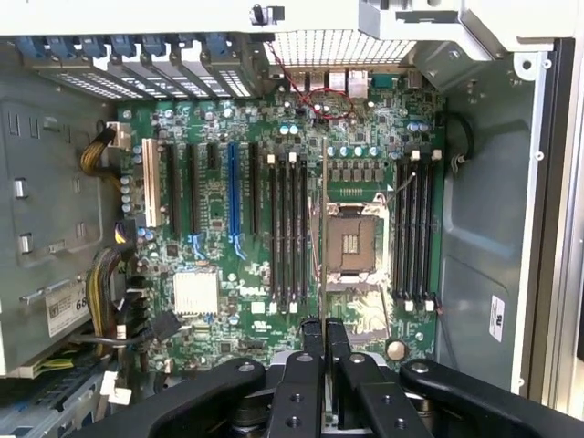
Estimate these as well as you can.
> How much more depth does the spot at x=238, y=117 have than the spot at x=373, y=401? (in cm)
26.8 cm
